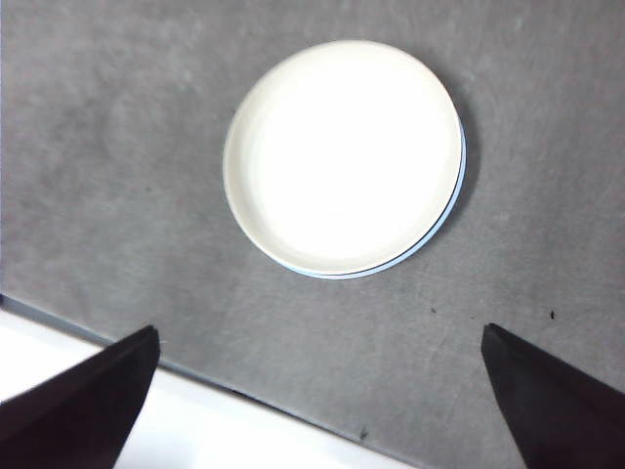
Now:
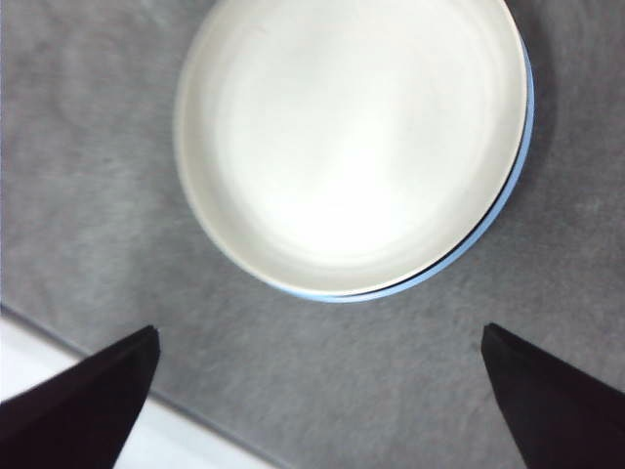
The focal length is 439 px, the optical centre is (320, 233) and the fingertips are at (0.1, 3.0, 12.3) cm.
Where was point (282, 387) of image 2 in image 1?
[293, 352]
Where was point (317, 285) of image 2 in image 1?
[324, 268]
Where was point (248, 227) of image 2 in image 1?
[272, 233]
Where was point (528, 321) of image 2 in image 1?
[467, 291]
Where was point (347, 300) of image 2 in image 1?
[346, 277]
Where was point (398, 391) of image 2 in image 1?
[381, 345]
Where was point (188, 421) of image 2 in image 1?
[212, 388]
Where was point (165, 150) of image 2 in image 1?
[200, 182]
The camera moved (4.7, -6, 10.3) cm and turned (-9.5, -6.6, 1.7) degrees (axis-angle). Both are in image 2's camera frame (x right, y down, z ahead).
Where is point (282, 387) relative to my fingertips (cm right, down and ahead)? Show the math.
Match in image 1: (293, 352)
Lens distortion: small
With the camera's turn undone = (293, 352) rotated by (9.5, 6.6, -1.7) degrees = (346, 276)
Disparity in y = 276 - 387 = -111 px
Pixels from centre = 276 - 233 = 43 px
Depth = (focal length * move down - pixels from centre * move ahead) / disparity = (439 * (-6) - 43 * 10.3) / (-111) = (-2634 - 442.9) / (-111) = -3076.9 / (-111) = 27.7 cm
Right of the camera = (x - centre x) * depth / focal length = (282 - 320) * 27.7 / 439 = -2.4 cm
Down from the camera = (y - centre y) * depth / focal length = (387 - 233) * 27.7 / 439 = 9.7 cm
Offset = (right, down, depth) - fingertips = (-2.4, 9.7, 27.7) - (0.1, 3.0, 12.3) = (-2.5, 6.7, 15.4) cm
Between the fingers? no
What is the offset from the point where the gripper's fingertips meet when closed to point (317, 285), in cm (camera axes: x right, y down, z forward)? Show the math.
Match in image 1: (324, 268)
Lens distortion: small
With the camera's turn undone = (324, 268) rotated by (9.5, 6.6, -1.7) degrees = (375, 194)
Disparity in y = 194 - 285 = -91 px
Pixels from centre = 194 - 233 = -39 px
Depth = (focal length * move down - pixels from centre * move ahead) / disparity = (439 * (-6) - (-39) * 10.3) / (-91) = (-2634 - (-401.7)) / (-91) = -2232.3 / (-91) = 24.5 cm
Right of the camera = (x - centre x) * depth / focal length = (317 - 320) * 24.5 / 439 = -0.2 cm
Down from the camera = (y - centre y) * depth / focal length = (285 - 233) * 24.5 / 439 = 2.9 cm
Offset = (right, down, depth) - fingertips = (-0.2, 2.9, 24.5) - (0.1, 3.0, 12.3) = (-0.3, -0.1, 12.2) cm
Between the fingers? no
